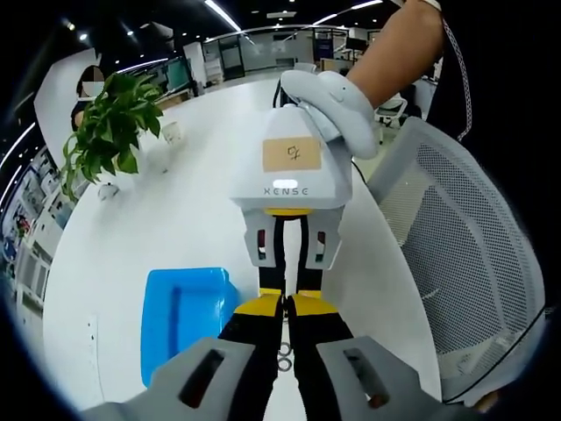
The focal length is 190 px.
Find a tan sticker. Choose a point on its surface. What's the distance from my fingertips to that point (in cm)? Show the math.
Where the fingertips would meet: pixel (289, 298), depth ≈ 11.6 cm
Tan sticker: pixel (287, 153), depth ≈ 7.8 cm
Ahead = object depth − fingertip depth = 7.8 − 11.6 = -3.8 cm
Right of the fingertips ≈ -0.2 cm
Down from the fingertips ≈ -8.3 cm
Distance = √(ahead² + right² + down²) = √((-3.8)² + (-0.2)² + (-8.3)²) = 9.1 cm
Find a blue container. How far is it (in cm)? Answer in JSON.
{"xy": [189, 303], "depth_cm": 21.3}
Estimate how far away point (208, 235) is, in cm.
29.2
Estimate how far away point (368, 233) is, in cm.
26.4
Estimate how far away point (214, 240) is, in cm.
28.4
